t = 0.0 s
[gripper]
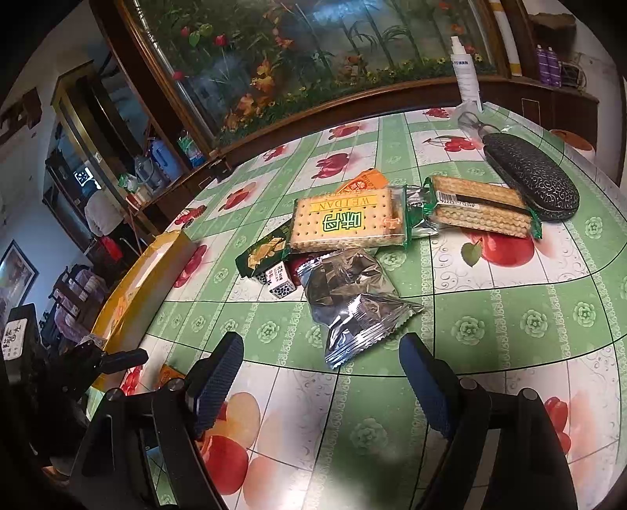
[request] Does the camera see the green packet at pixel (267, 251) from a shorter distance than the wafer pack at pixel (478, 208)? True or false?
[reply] False.
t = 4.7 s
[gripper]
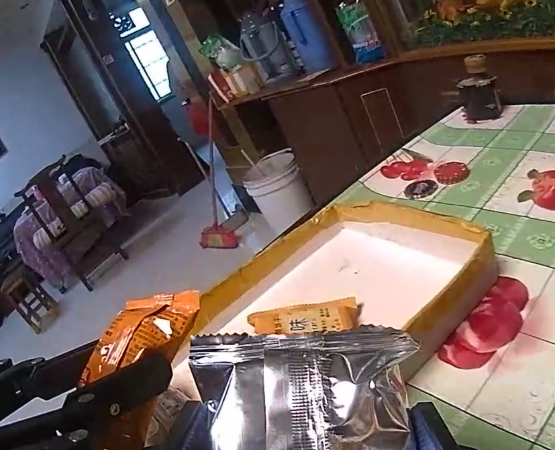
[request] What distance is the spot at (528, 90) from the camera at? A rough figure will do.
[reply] 41in.
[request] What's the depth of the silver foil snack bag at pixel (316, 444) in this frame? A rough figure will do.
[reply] 3in.
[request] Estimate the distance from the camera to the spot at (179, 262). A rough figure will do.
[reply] 100in.
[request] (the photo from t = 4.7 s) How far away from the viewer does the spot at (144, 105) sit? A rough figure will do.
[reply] 142in.
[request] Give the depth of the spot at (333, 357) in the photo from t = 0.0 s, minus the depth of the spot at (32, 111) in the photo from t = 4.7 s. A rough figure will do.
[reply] -162in.
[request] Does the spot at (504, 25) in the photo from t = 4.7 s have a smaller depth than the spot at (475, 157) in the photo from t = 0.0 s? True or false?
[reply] False.
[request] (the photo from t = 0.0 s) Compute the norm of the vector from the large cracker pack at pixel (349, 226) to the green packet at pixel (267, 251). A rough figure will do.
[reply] 3in.
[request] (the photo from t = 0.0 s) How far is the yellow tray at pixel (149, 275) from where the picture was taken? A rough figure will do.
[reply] 11in.
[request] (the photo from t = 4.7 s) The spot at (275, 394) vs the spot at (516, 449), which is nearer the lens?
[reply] The spot at (275, 394).
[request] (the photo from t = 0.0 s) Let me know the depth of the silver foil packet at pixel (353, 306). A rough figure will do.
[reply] 6in.
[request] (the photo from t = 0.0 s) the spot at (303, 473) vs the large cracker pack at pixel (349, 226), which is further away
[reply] The large cracker pack at pixel (349, 226).
